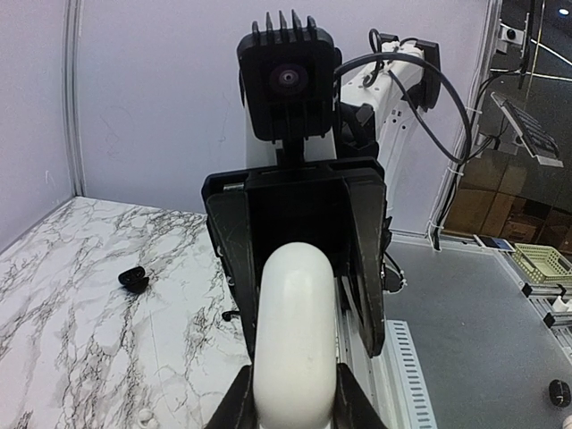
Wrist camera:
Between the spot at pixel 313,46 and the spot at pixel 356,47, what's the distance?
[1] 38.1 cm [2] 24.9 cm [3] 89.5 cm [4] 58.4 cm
4
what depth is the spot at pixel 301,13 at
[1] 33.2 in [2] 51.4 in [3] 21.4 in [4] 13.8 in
3
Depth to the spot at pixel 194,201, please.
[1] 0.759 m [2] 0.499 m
1
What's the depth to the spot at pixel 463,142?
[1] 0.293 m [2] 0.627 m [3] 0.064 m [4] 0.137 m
2
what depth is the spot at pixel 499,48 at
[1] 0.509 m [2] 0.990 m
1
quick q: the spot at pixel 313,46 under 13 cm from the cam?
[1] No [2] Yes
2
